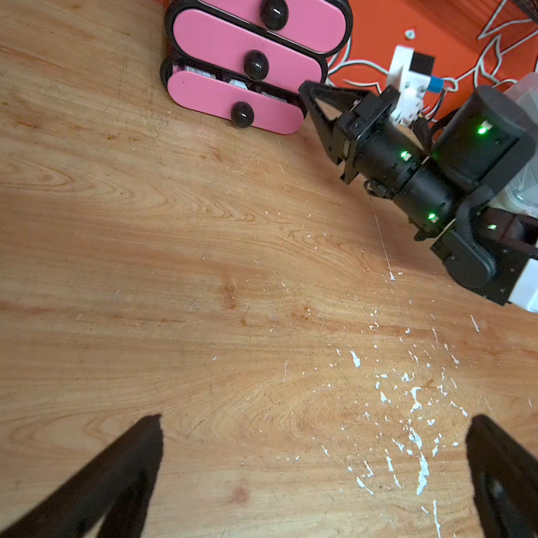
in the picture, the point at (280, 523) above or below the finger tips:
below
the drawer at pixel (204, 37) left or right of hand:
left
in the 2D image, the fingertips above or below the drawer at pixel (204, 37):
below
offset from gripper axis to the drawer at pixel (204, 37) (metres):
left by 0.116; up by 0.137
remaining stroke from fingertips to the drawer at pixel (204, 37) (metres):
0.339
